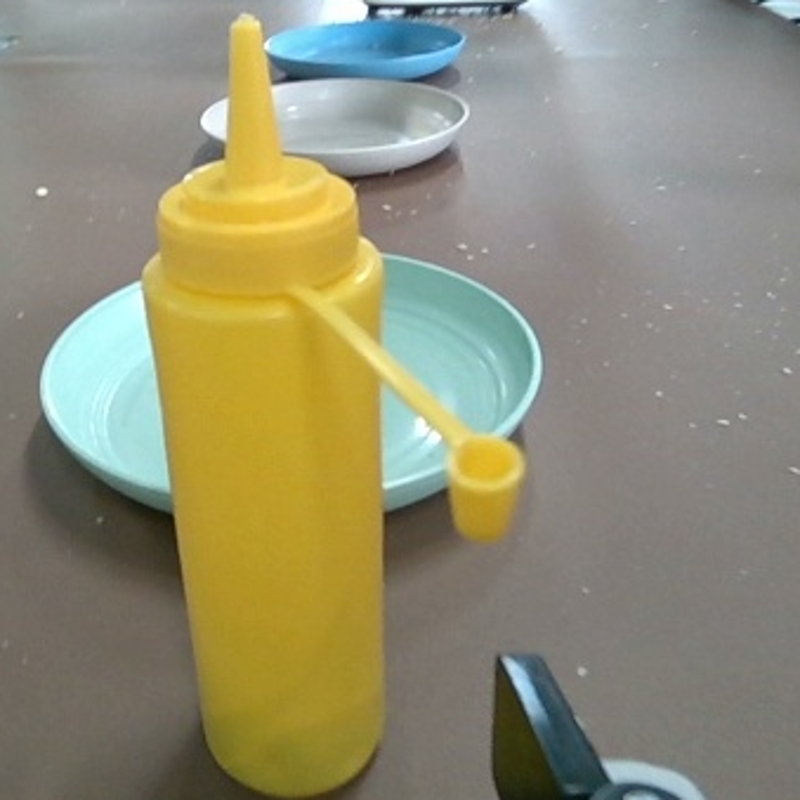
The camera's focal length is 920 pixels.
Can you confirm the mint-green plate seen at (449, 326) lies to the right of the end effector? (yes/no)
yes
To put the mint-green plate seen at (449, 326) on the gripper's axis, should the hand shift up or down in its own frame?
up
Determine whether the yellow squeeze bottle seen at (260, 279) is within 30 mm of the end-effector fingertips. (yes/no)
no
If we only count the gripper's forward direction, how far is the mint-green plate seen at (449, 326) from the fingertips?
25 cm
